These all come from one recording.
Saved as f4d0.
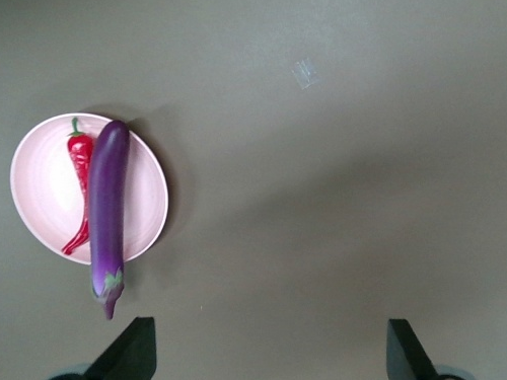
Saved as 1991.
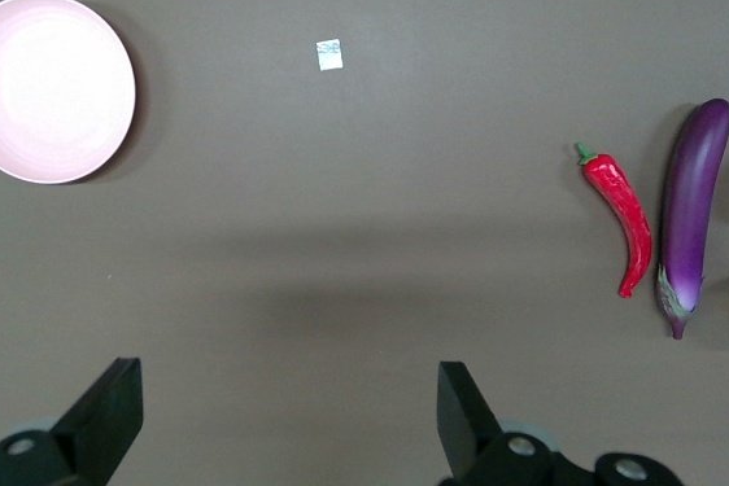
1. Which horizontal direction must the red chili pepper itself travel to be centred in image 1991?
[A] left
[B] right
A
